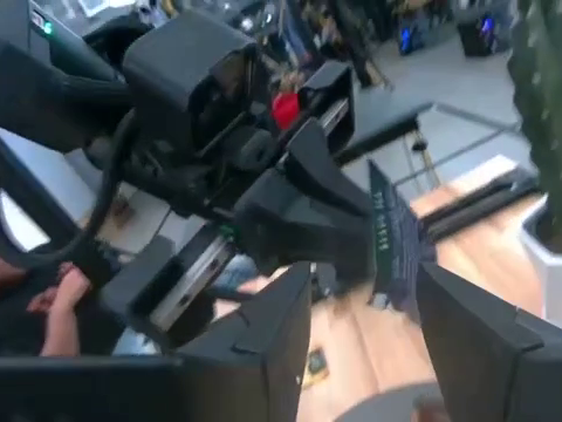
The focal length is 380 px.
left or right the packet at (388, 249):
right
